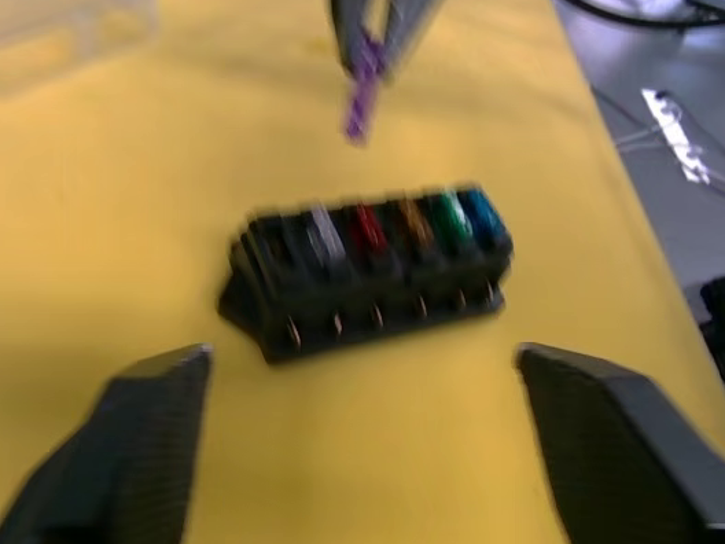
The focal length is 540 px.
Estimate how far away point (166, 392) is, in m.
0.08
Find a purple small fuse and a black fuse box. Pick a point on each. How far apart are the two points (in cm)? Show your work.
Purple small fuse: pixel (370, 66), depth ~ 10.2 cm
Black fuse box: pixel (308, 293), depth ~ 15.9 cm
Gap in the image plane ~ 4.2 cm
Depth gap = 15.9 - 10.2 = 5.7 cm
Distance = sqrt(gap in the image plane**2 + depth gap**2) = sqrt(4.2**2 + 5.7**2) = 7.1 cm
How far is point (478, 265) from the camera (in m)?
0.18
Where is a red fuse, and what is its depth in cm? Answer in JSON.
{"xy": [370, 234], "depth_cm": 16.9}
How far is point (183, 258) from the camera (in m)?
0.19
